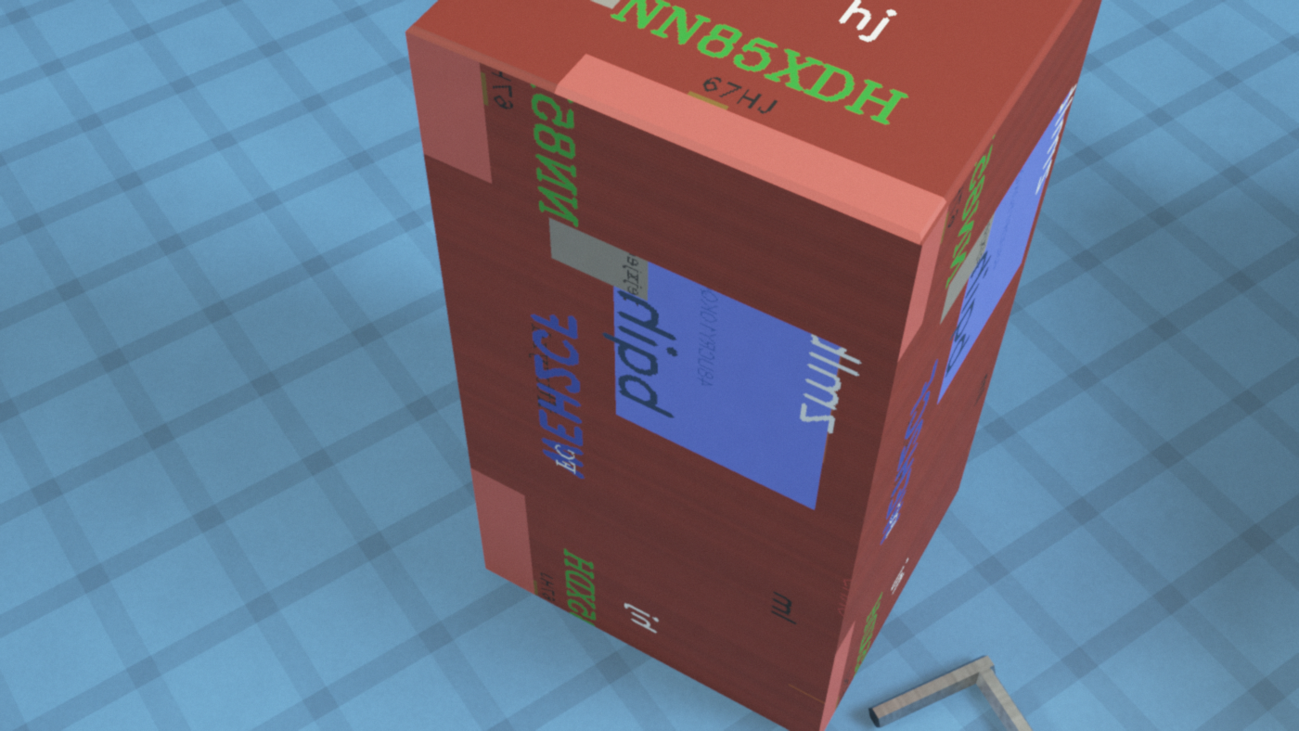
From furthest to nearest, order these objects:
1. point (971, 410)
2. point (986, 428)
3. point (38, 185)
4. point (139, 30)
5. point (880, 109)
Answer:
point (139, 30)
point (38, 185)
point (986, 428)
point (971, 410)
point (880, 109)

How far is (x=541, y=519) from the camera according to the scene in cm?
26.9

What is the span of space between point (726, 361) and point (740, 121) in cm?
3.7

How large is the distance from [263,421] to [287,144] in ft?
0.265

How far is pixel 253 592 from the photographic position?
0.294m

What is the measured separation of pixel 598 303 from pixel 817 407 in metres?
0.034

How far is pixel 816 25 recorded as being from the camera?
194 millimetres

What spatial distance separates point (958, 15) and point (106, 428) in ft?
0.657

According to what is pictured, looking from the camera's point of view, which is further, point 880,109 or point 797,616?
point 797,616

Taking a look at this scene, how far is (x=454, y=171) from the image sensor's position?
20.9 cm

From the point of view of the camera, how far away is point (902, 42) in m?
0.192

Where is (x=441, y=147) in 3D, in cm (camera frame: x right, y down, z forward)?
(-2.8, -2.9, 20.7)

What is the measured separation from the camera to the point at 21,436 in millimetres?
315

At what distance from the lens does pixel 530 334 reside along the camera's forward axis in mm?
228

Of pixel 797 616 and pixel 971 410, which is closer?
pixel 797 616

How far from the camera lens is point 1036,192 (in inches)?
9.19

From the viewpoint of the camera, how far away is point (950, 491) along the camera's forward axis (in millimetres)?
296

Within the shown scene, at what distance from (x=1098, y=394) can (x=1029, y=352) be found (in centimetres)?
1.7

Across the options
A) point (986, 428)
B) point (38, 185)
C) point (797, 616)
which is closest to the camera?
point (797, 616)

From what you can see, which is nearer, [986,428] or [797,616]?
[797,616]

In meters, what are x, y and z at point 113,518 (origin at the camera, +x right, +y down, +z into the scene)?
(-0.104, 0.030, 0.304)

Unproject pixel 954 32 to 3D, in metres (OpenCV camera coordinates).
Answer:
(0.038, -0.041, 0.193)

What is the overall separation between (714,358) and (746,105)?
0.125 ft
